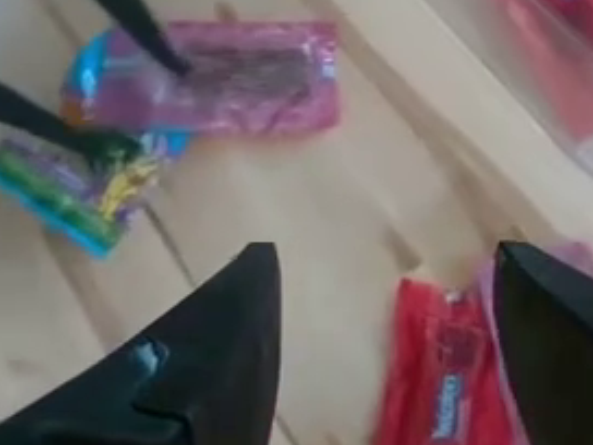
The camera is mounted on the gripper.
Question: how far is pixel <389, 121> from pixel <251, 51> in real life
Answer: 74 millimeters

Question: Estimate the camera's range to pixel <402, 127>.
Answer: 326 millimeters

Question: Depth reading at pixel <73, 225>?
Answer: 321 millimeters

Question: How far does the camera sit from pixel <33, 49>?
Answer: 352 millimeters

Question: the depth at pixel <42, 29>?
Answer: 355 millimeters

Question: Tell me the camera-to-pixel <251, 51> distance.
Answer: 338 millimeters

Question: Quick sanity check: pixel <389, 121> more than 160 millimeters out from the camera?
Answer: yep

